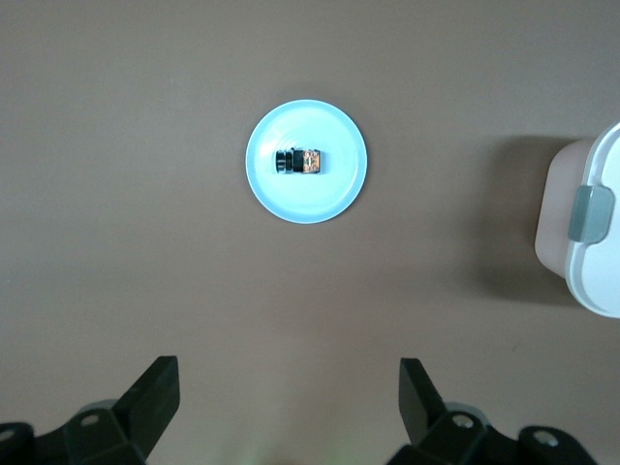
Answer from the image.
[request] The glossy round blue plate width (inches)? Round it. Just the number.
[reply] 7
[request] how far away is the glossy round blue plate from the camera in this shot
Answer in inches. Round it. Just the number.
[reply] 23
